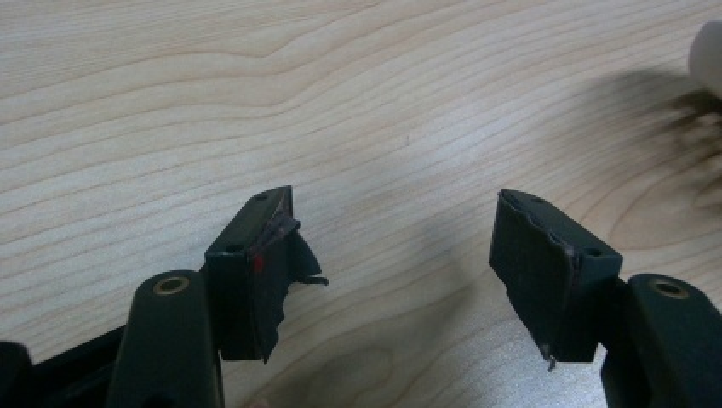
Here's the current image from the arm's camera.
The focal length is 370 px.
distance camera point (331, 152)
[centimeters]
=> Approx. 13.1 centimeters
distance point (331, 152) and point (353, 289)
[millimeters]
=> Approx. 49 millimeters
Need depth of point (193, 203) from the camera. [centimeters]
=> Approx. 11.9 centimeters
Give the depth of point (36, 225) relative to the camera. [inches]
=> Approx. 4.4 inches
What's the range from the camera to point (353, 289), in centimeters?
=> Approx. 11.1 centimeters
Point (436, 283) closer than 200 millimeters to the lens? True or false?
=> True
